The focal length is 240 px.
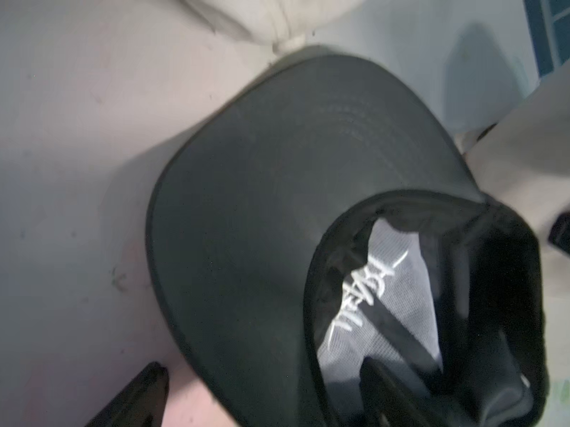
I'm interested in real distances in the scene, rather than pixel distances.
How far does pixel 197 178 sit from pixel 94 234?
0.042 metres

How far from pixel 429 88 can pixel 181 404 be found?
10.03 inches

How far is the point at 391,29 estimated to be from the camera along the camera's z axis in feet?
0.608

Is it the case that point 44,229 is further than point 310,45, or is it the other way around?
point 310,45

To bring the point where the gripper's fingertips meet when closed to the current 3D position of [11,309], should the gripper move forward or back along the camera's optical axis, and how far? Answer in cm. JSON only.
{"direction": "back", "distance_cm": 2.5}

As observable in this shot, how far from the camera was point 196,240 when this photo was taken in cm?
8.7

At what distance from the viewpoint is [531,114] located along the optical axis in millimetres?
180

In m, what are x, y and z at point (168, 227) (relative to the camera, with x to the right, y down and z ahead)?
(-0.044, 0.005, 0.085)

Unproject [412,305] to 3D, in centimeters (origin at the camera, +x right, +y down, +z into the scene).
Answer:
(7.9, 5.5, 15.6)

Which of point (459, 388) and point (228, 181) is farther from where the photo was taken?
point (459, 388)

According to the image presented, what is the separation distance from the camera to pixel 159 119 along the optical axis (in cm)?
9.6

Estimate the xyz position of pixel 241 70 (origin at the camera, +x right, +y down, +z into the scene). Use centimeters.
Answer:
(-2.2, -6.5, 12.0)

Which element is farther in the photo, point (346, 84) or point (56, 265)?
point (346, 84)

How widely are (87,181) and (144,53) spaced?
0.053 meters

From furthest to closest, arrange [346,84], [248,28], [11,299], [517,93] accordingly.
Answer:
1. [517,93]
2. [346,84]
3. [248,28]
4. [11,299]

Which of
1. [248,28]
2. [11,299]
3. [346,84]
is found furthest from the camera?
[346,84]

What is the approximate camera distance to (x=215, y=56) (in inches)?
4.40

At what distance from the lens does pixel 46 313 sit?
0.231 feet

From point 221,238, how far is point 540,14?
1.685 ft

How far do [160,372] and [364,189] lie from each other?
122 mm

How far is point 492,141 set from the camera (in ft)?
0.627

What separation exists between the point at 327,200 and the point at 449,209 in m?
0.076

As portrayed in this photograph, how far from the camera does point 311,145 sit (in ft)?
0.406

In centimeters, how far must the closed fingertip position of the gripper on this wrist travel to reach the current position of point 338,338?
5.9

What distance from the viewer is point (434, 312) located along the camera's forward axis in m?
0.161

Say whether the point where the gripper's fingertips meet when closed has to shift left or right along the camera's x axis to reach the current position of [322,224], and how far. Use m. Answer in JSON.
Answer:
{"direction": "right", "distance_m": 0.027}

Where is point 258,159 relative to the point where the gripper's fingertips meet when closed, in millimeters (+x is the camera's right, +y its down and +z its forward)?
(-4, -79, 18)
